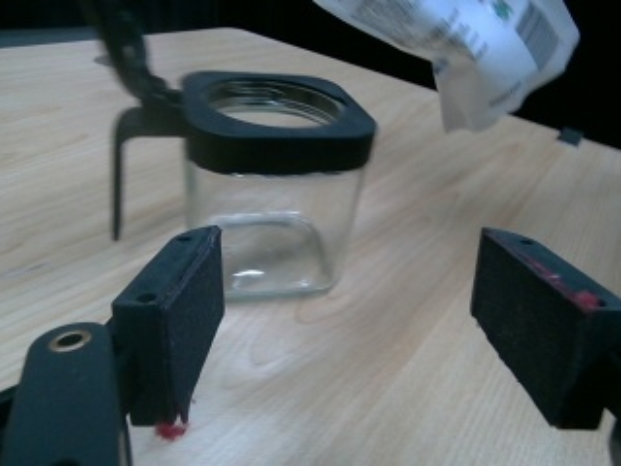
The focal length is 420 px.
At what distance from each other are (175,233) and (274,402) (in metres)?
0.111

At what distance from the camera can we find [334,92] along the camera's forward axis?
0.188 metres

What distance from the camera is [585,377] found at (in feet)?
0.225

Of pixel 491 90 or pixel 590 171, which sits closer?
pixel 491 90

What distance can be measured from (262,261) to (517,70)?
6.73 inches

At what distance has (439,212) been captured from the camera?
0.277 metres

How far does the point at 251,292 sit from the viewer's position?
0.192 meters

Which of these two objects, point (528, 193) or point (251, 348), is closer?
point (251, 348)

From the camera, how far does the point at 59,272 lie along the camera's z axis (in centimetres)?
18.9

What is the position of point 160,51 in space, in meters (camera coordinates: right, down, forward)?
(-0.178, -0.215, 0.494)

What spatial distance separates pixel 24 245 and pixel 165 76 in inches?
10.97

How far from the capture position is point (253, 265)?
19.4 centimetres

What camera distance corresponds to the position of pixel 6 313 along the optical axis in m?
0.167

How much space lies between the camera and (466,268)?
23.1cm

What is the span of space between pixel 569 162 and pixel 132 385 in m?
0.418

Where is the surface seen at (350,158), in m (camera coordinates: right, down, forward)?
(0.015, -0.027, 0.154)

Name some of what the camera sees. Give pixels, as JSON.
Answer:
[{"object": "clear square glass jar", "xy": [272, 199]}]

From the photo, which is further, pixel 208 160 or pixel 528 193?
pixel 528 193
